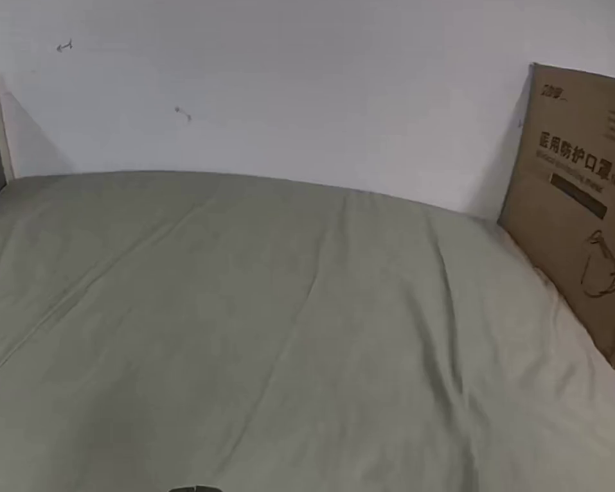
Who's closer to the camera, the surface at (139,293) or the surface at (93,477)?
the surface at (93,477)
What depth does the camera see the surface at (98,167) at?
approx. 952 mm
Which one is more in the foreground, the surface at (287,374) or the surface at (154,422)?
the surface at (154,422)
